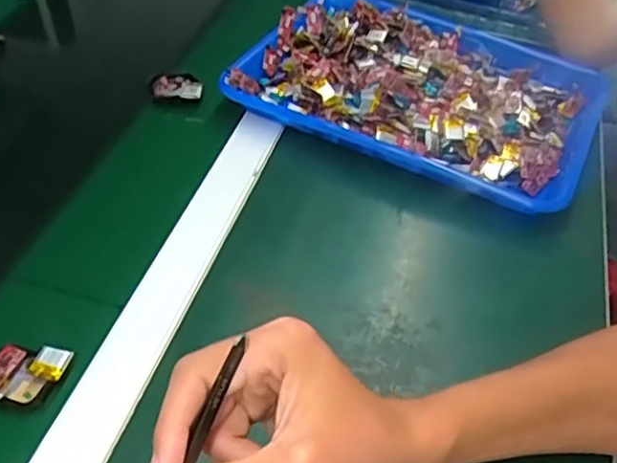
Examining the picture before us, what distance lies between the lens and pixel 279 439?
0.886 feet

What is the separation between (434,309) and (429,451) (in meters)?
0.187

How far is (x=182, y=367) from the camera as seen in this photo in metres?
0.267

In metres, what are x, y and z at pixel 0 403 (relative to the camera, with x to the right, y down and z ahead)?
(-0.186, 0.105, 0.395)

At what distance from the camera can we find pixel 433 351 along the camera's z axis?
17.25 inches

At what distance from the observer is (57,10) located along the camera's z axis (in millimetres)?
2426

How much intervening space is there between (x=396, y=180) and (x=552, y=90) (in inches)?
8.43

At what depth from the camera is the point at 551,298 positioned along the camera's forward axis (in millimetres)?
486

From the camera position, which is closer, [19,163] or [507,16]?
[507,16]

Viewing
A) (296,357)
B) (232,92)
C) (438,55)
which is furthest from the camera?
(438,55)

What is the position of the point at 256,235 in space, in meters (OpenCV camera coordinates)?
(-0.040, 0.004, 0.508)

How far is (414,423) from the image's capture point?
292mm

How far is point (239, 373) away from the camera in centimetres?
27.3

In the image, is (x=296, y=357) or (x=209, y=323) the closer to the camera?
(x=296, y=357)

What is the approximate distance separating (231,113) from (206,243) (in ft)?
0.447

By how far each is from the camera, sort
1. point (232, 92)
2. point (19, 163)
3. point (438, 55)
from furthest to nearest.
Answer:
point (19, 163)
point (438, 55)
point (232, 92)

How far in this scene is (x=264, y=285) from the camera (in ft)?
1.539

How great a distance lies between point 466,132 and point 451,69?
10.9cm

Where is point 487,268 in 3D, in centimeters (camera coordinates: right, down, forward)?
(14.3, 2.9, 50.2)

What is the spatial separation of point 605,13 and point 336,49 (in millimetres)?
319

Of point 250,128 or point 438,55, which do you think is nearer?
point 250,128

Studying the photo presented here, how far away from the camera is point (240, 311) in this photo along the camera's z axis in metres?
0.450

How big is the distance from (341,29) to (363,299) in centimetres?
32.1
